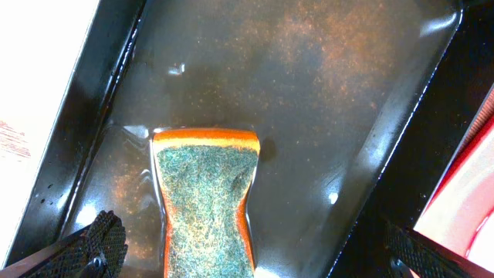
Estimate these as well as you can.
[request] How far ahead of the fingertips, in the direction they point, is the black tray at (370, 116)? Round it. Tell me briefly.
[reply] 0.08 m from the fingertips.
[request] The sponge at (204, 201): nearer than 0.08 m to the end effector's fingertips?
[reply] Yes.
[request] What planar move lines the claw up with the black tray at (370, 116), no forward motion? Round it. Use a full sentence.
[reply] Move 0.08 m right and 0.01 m up to align with the black tray at (370, 116).
